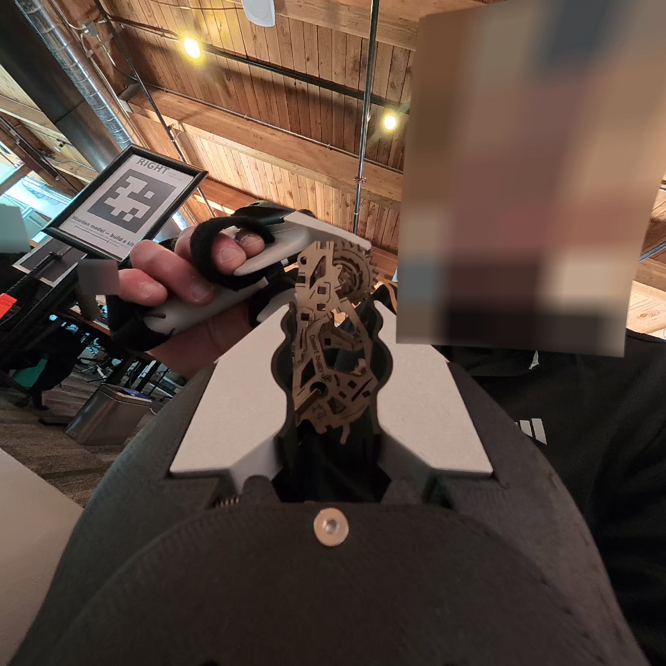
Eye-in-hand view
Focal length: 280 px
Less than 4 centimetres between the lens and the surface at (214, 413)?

nope

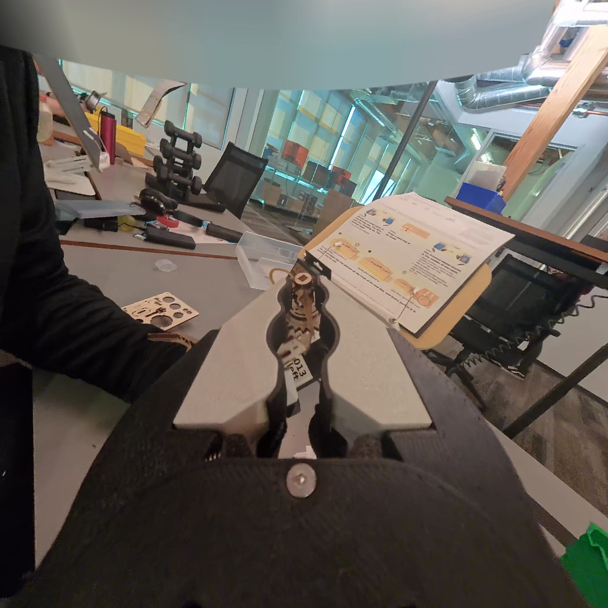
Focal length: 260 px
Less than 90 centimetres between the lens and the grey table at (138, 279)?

yep

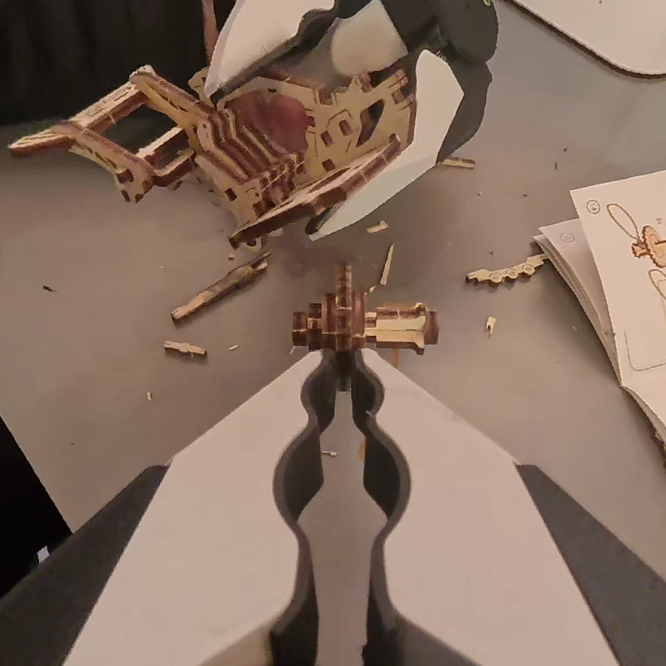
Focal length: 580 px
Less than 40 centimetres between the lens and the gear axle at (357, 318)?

yep

